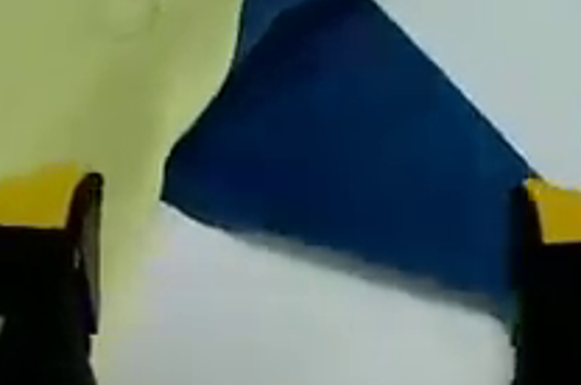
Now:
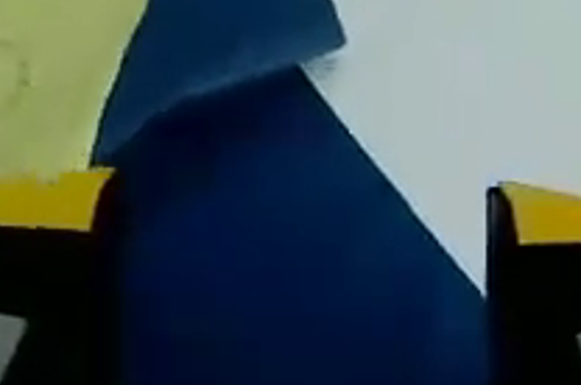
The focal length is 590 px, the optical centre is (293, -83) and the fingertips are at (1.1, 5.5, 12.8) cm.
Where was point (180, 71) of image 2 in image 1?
out of view
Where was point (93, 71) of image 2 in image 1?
out of view
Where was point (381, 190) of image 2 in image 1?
[432, 75]
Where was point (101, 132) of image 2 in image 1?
[240, 37]
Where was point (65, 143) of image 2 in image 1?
[197, 51]
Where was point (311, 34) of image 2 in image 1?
out of view
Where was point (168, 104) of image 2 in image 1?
[273, 17]
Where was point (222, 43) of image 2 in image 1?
out of view
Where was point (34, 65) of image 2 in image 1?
out of view
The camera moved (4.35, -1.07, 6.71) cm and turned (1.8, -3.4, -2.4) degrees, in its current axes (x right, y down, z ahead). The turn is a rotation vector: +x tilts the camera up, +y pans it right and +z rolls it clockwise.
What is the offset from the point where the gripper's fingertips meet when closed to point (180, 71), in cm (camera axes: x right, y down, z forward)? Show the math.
Match in image 1: out of view, so can't triangulate
Depth ≈ 18.5 cm
Right of the camera ≈ -3.7 cm
Down from the camera ≈ 5.0 cm
From the fingertips = (right, down, depth) - fingertips = (-3.7, 5.0, 18.5) - (1.1, 5.5, 12.8) = (-4.8, -0.5, 5.7) cm
Would the fingertips close on that exact spot? no
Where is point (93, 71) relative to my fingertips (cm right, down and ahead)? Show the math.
Match in image 1: out of view, so can't triangulate
Depth ≈ 18.3 cm
Right of the camera ≈ -6.6 cm
Down from the camera ≈ 5.1 cm
From the fingertips = (right, down, depth) - fingertips = (-6.6, 5.1, 18.3) - (1.1, 5.5, 12.8) = (-7.7, -0.4, 5.5) cm
Would the fingertips close on that exact spot? no
